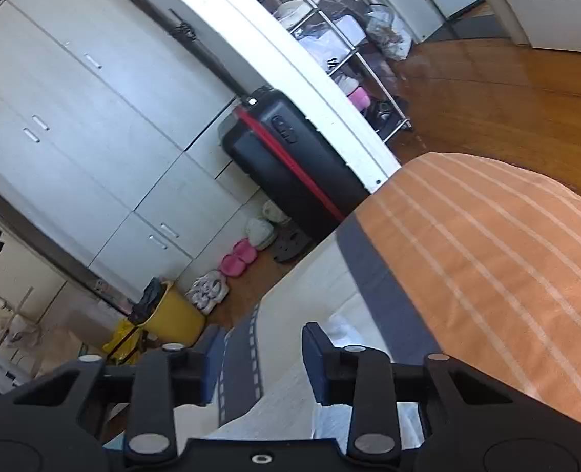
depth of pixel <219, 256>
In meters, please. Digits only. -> 1.81
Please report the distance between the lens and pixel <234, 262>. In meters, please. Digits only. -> 1.69
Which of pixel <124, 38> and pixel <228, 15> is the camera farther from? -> pixel <124, 38>
